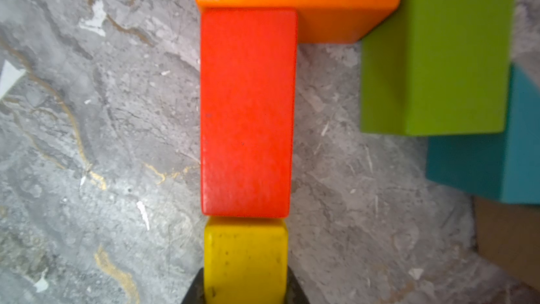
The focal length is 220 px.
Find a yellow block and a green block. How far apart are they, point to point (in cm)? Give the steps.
Yellow block: pixel (246, 244), depth ≈ 7.2 cm
Green block: pixel (437, 52), depth ≈ 6.3 cm
Gap in the image plane ≈ 7.8 cm
Depth gap = 7.2 - 6.3 = 0.9 cm
Total distance = sqrt(gap in the image plane^2 + depth gap^2) = sqrt(7.8^2 + 0.9^2) = 7.9 cm
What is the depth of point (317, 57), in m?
0.093
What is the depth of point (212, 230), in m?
0.072
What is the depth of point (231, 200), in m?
0.071
